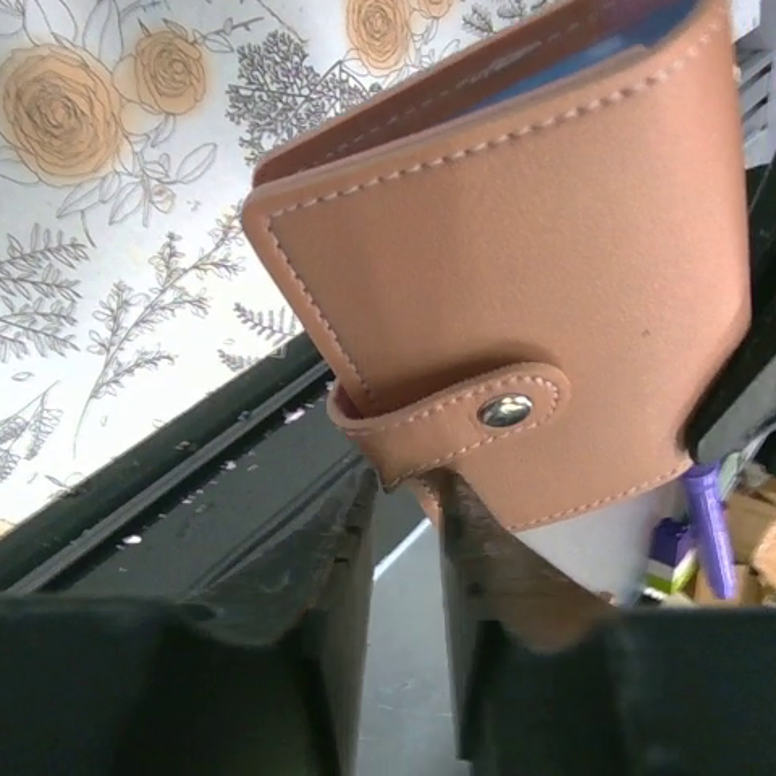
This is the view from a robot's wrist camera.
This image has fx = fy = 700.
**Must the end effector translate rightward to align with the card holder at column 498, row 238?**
yes

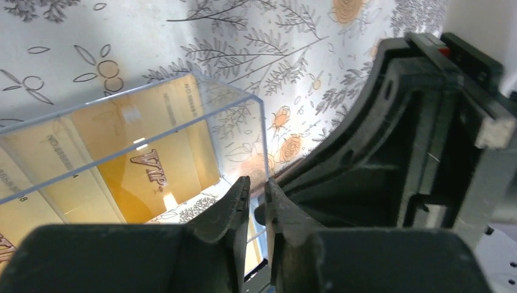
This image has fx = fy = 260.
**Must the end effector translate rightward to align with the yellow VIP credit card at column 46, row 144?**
no

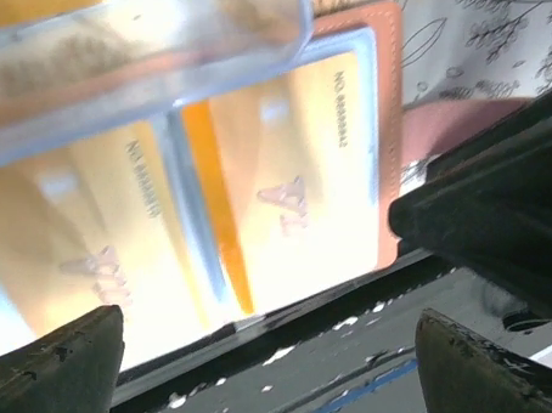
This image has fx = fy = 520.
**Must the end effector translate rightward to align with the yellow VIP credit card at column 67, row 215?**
no

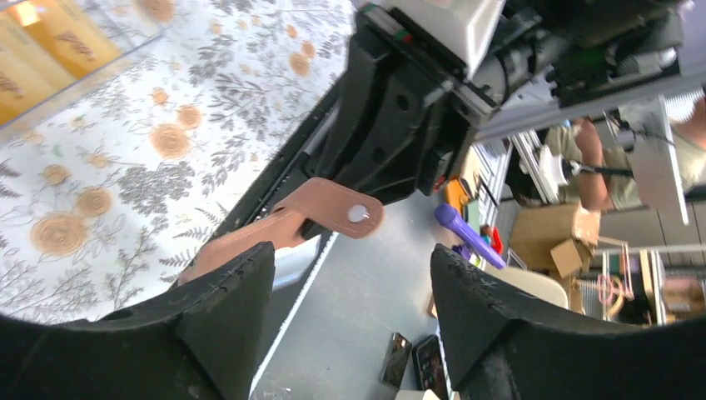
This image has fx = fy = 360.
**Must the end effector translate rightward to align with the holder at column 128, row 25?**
no

